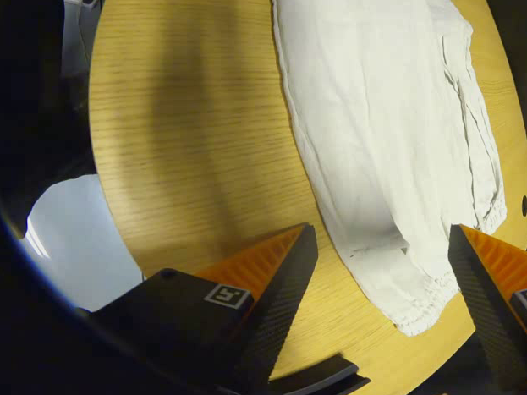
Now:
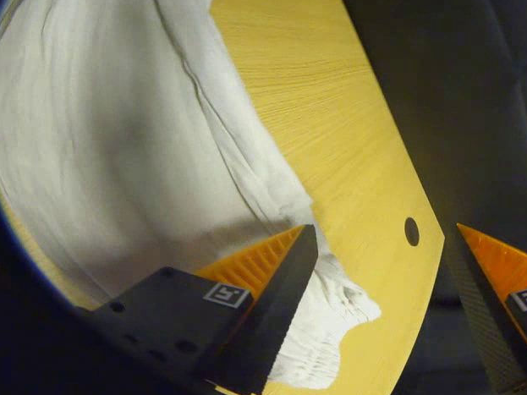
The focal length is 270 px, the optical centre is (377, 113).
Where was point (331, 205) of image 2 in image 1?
[502, 166]
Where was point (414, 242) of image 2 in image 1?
[524, 213]
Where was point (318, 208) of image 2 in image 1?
[499, 165]
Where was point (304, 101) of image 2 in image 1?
[495, 105]
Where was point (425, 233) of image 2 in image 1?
out of view
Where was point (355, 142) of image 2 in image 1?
[511, 135]
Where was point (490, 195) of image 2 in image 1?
out of view
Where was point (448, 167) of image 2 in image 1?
out of view
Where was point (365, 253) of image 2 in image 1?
[508, 203]
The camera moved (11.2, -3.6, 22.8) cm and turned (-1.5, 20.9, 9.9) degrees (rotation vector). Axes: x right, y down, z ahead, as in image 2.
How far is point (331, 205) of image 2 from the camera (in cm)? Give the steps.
In image 1: (502, 166)
Lens distortion: too large to triangulate
Depth: about 25.8 cm
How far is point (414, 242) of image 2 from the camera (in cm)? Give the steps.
In image 1: (524, 213)
Lens distortion: too large to triangulate
Depth: about 41.2 cm
